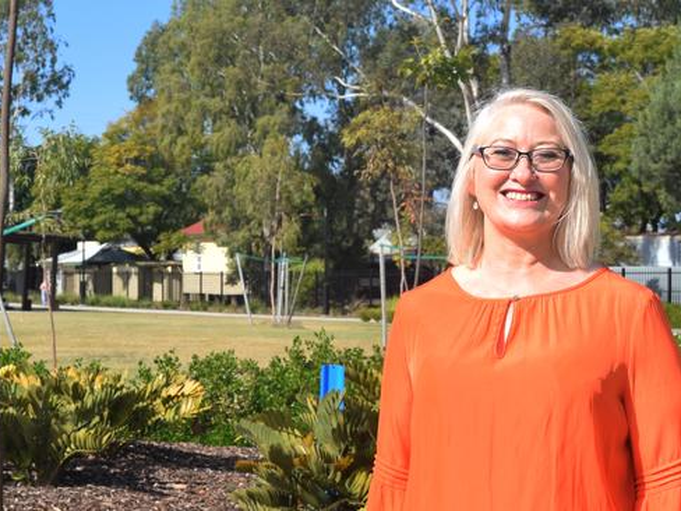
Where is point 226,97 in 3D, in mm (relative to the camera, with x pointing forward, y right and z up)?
(42899, -4279, 5960)

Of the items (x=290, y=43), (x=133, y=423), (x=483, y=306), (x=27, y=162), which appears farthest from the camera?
(x=290, y=43)

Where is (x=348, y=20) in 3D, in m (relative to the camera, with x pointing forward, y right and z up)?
(41.44, 0.28, 8.56)

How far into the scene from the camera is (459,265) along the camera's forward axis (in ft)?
8.12

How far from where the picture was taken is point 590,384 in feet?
7.02

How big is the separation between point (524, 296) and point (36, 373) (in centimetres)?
610

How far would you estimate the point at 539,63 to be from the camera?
39107 mm

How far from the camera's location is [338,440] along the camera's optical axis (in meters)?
5.01

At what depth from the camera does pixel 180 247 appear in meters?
54.0

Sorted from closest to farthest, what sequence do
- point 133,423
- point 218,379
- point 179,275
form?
point 133,423 → point 218,379 → point 179,275

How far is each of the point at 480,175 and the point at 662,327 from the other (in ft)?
1.63

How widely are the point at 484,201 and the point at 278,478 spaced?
2820 mm

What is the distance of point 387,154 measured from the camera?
19.0 metres

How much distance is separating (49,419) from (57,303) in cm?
4460

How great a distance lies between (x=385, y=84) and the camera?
1444 inches

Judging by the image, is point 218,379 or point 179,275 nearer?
point 218,379

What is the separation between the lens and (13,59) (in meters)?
4.02

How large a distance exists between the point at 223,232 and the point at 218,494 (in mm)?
38741

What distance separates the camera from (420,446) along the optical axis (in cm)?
232

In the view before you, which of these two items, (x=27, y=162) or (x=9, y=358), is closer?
(x=9, y=358)

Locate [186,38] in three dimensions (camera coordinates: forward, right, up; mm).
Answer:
(47301, -6394, 8999)

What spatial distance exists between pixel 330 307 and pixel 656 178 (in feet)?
45.7
